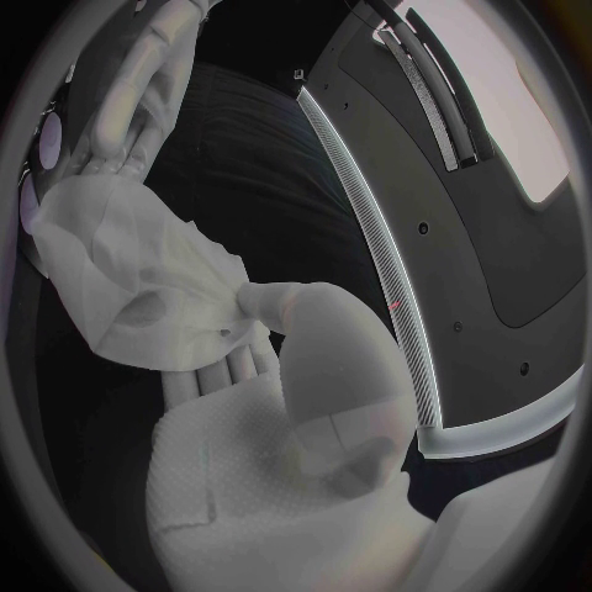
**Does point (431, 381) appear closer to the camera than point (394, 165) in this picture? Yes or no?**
Yes

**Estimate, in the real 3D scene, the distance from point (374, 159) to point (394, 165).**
21.1cm

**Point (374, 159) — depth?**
128.6cm

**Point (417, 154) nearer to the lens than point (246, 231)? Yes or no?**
No

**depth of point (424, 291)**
105.4cm

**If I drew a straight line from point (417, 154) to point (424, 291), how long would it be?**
93.1cm

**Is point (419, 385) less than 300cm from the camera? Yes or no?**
Yes

